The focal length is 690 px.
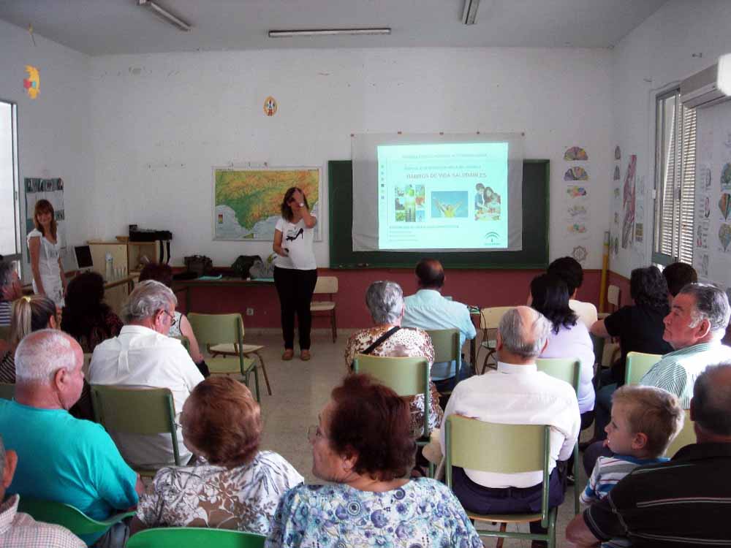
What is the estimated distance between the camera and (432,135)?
24.5 feet

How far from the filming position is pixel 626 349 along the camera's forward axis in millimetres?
3719

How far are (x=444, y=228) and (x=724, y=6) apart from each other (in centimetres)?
360

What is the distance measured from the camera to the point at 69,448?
6.74 ft

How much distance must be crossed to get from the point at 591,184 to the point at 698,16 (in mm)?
2640

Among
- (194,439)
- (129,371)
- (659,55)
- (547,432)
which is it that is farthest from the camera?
(659,55)

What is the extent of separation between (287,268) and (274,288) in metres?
1.10

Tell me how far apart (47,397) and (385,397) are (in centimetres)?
121

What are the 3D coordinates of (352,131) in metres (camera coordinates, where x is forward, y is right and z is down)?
(7.53, -0.14, -1.56)

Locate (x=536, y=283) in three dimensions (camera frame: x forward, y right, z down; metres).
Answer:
(3.61, 0.89, 0.05)

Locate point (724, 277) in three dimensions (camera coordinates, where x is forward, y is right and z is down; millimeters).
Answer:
(4527, 2353, 22)

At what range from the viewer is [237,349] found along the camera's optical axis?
530 cm

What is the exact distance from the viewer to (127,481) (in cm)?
217

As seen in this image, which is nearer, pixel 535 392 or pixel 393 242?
pixel 535 392

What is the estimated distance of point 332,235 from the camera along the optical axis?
25.1ft

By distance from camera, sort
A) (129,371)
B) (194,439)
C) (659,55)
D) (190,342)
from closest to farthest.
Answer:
(194,439)
(129,371)
(190,342)
(659,55)

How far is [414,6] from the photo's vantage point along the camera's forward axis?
5.79 m

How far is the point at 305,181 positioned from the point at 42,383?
18.4 feet

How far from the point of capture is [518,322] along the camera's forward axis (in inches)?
99.0

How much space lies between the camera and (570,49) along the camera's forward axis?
7301 mm

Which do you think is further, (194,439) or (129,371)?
(129,371)

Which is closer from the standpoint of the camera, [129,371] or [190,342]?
[129,371]

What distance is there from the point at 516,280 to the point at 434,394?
4281mm
